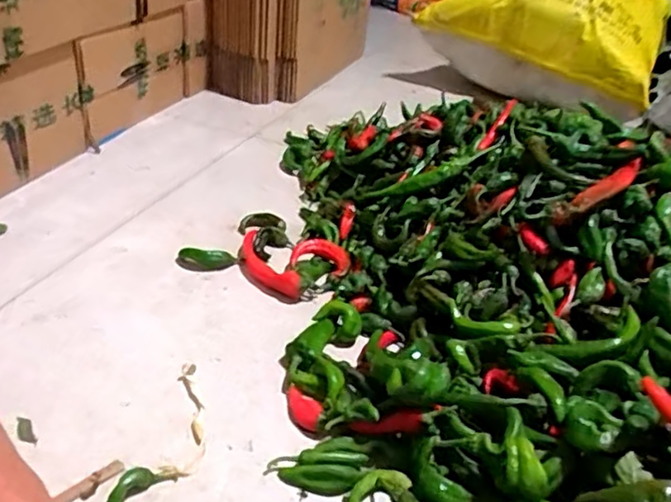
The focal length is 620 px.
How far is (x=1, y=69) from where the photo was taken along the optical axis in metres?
0.772

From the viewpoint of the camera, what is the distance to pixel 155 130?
111.7cm

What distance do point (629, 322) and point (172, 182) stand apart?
0.683 meters

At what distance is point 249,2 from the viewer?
122.8 cm

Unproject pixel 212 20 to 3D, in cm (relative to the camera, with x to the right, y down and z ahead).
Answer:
(-25.8, -48.5, 129.5)

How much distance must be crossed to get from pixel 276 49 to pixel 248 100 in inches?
5.07

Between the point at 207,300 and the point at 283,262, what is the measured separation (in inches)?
4.34

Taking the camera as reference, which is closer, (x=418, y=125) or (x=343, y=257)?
(x=343, y=257)

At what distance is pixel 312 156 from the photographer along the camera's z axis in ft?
3.349

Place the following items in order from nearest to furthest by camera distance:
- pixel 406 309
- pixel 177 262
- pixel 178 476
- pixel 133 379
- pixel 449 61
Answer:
1. pixel 178 476
2. pixel 133 379
3. pixel 406 309
4. pixel 177 262
5. pixel 449 61

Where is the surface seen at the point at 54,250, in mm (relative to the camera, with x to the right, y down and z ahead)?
(-348, -1, 765)

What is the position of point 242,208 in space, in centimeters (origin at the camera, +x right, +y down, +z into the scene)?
(-13.3, -6.1, 87.9)

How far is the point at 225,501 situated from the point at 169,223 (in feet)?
1.466

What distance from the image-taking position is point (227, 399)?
22.83 inches

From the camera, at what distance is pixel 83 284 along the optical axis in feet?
2.295

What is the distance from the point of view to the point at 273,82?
4.298 ft

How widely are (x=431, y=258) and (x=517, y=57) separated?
0.794 m

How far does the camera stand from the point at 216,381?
0.597 metres

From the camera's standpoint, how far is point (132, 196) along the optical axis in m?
0.919

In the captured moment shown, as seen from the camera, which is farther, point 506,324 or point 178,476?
point 506,324

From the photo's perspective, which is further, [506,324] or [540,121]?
[540,121]

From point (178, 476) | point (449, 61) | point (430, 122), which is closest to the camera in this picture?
point (178, 476)

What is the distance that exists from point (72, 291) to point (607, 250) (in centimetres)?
56.5
